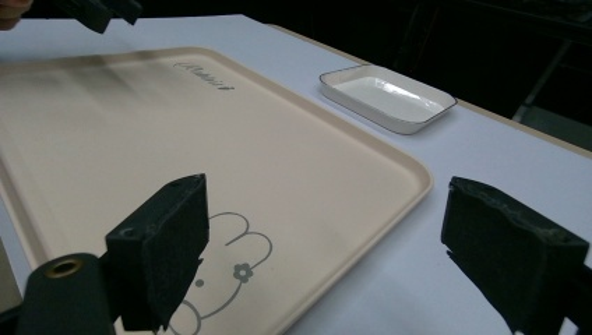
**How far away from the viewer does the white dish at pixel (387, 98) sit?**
Looks like 415mm.

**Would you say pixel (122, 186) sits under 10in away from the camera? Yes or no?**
Yes.

